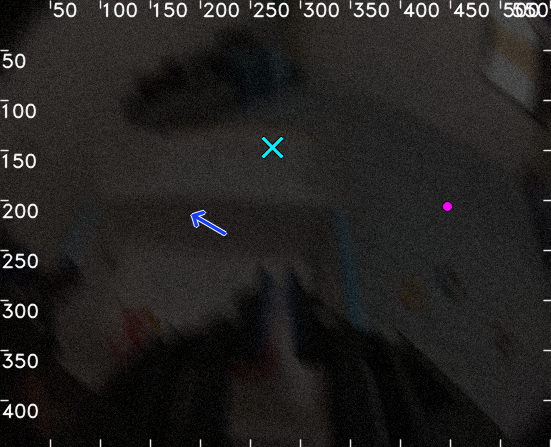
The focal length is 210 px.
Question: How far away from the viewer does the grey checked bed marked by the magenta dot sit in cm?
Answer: 47.1

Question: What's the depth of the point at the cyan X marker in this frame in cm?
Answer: 43.0

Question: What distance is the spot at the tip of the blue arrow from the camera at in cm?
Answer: 25.1

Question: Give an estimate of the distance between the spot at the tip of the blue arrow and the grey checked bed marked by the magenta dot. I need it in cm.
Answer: 62.9

